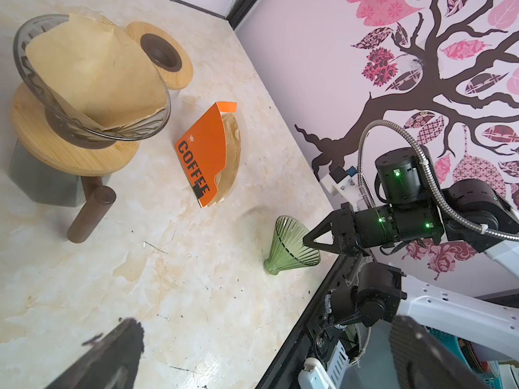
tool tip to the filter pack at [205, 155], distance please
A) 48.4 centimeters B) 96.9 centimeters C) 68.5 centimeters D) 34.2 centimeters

D

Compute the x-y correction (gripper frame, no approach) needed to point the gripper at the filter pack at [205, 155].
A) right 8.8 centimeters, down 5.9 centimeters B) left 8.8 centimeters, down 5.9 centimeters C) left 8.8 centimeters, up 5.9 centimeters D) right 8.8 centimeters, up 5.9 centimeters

B

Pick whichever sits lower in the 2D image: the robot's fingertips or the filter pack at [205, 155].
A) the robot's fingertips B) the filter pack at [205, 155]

A

